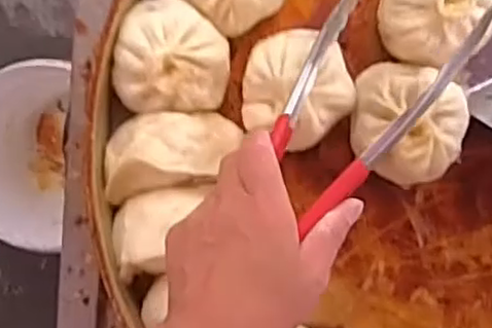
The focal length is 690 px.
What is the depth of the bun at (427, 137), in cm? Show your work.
Edge pixels: (406, 64), (406, 189)
Physical size ≈ 8.7 cm
Size in pixels = 189 − 64 = 125 px
Depth = focal length × physical size / size in pixels = 690 × 8.7 / 125 = 48.0 cm
